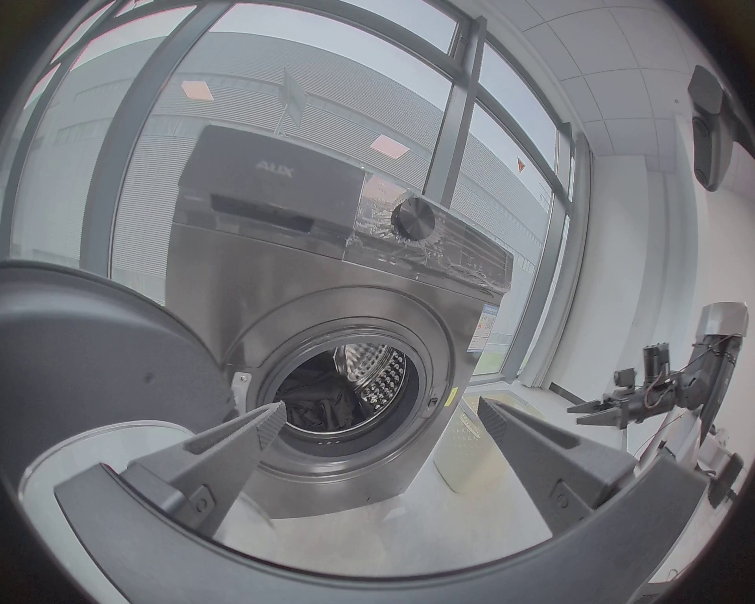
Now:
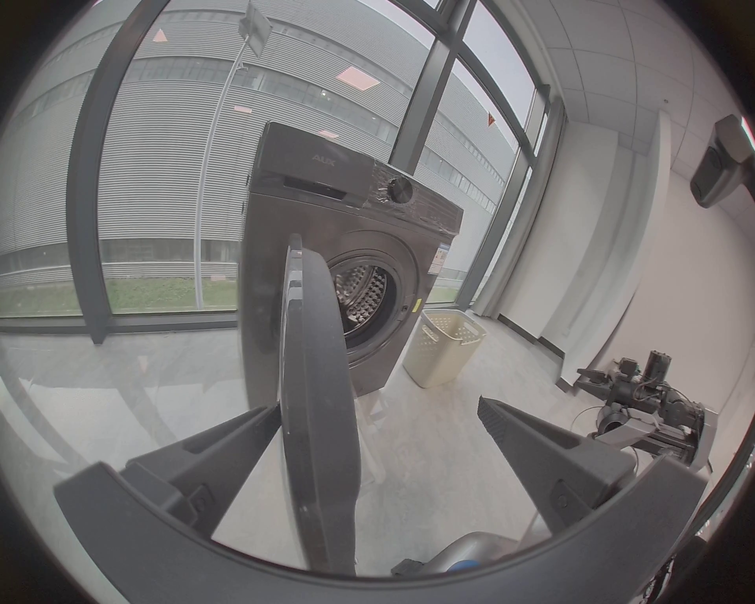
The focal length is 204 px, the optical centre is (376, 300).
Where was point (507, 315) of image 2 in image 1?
[559, 383]
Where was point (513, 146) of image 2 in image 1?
[546, 192]
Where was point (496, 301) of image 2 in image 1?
[547, 367]
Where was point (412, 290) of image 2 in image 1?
[444, 375]
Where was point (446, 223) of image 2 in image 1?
[492, 274]
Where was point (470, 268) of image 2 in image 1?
[516, 331]
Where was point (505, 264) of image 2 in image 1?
[554, 324]
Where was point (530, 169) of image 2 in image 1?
[567, 217]
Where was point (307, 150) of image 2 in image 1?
[251, 157]
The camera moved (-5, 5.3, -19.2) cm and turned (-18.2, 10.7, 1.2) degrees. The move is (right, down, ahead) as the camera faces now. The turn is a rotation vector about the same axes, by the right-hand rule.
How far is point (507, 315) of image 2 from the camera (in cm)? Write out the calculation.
Match in image 1: (559, 383)
Lens distortion: too large to triangulate
Estimated depth: about 231.7 cm
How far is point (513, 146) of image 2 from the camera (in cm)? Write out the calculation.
Match in image 1: (546, 192)
Lens distortion: too large to triangulate
Estimated depth: about 148.9 cm
